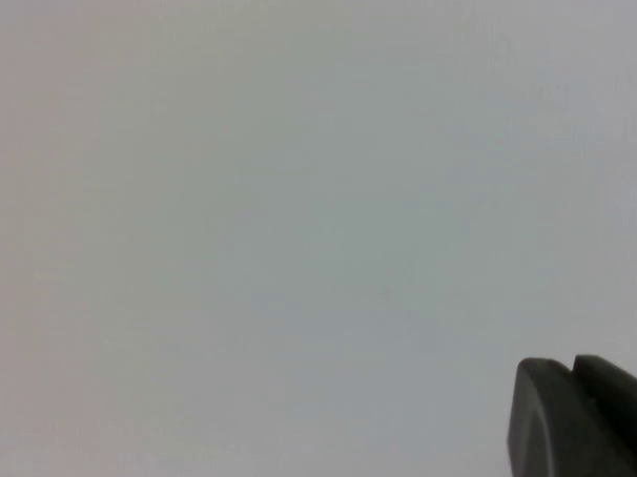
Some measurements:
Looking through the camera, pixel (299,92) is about 30.3 cm away.
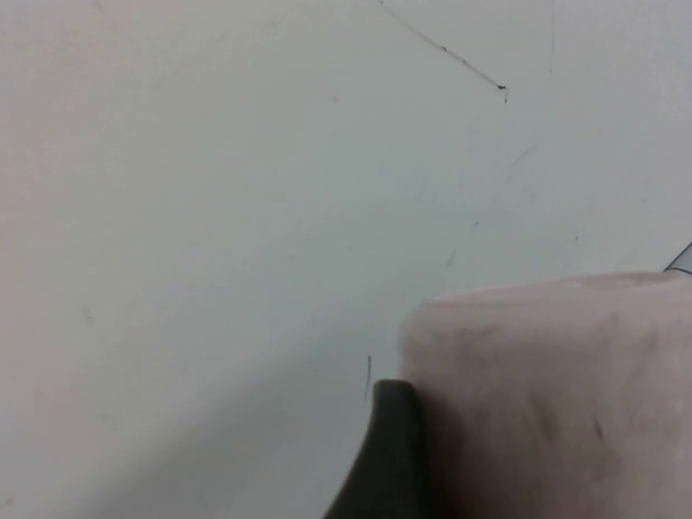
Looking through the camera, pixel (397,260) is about 32.8 cm away.
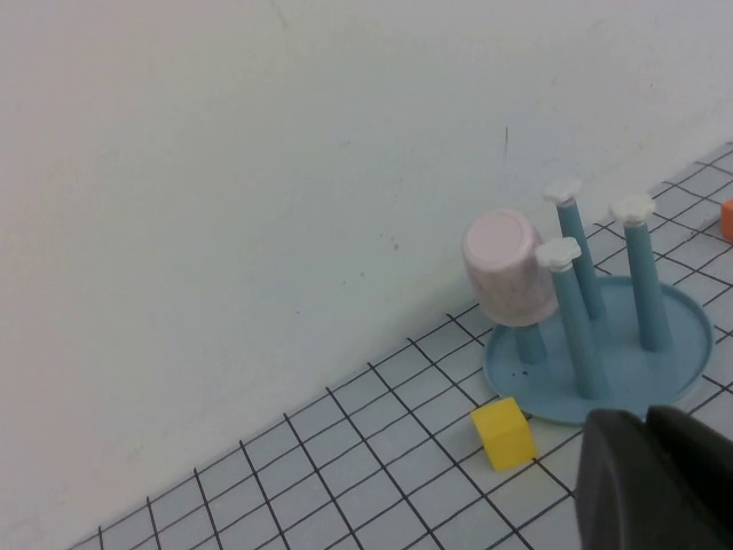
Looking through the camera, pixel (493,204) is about 71.8 cm away.
